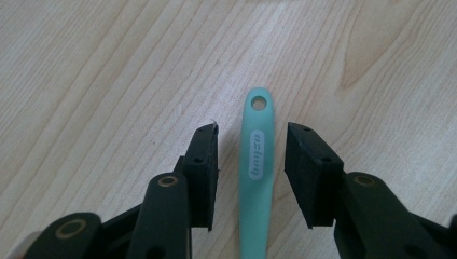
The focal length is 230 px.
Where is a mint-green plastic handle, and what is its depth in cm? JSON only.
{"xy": [258, 131], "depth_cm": 12.0}
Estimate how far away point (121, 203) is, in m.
0.129
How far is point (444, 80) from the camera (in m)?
0.120
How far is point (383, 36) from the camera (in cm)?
12.4
